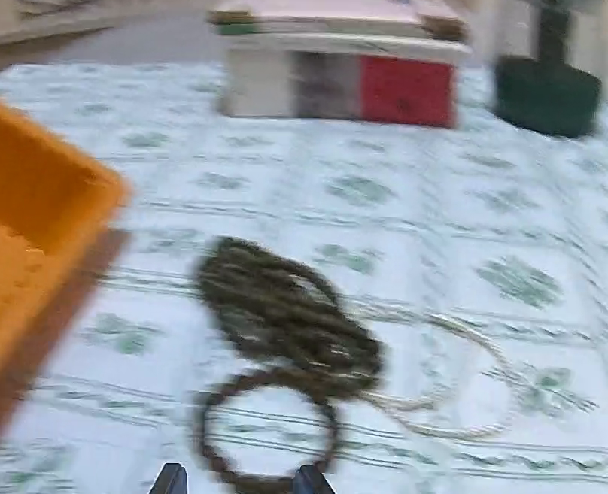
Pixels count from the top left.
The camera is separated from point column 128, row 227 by 341 millimeters.
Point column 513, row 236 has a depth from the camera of 335 millimeters.
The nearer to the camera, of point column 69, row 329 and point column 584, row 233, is point column 69, row 329.
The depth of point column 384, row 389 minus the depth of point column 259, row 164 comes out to -196 millimeters.
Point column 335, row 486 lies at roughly 186 millimeters from the camera.
